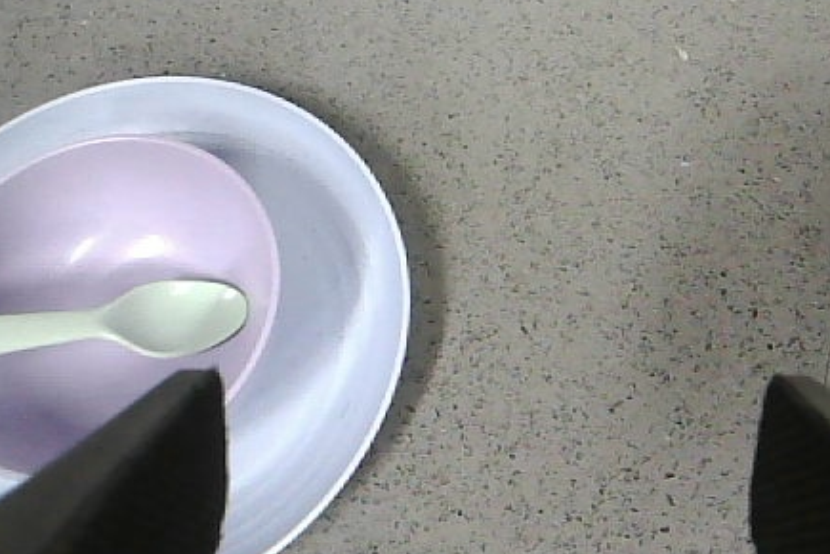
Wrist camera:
Question: Guess how far the bowl at [103, 216] is from the lens. Give it in inches. Answer in JSON.
Answer: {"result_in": 16.3}

Question: Checking alignment with the bowl at [103, 216]: does the arm go left or right? Answer in JSON.
Answer: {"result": "left"}

